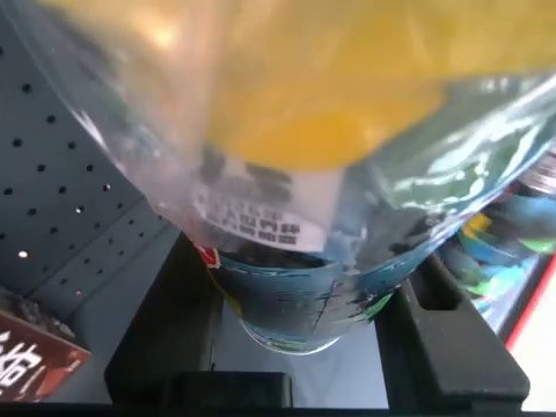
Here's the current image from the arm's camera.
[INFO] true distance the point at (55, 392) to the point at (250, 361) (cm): 15.1
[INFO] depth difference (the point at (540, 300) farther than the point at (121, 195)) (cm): 5.4
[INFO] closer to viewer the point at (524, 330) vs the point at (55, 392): point at (55, 392)
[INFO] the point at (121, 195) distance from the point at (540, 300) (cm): 39.9
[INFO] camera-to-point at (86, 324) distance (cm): 30.9
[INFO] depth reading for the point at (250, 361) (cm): 28.3
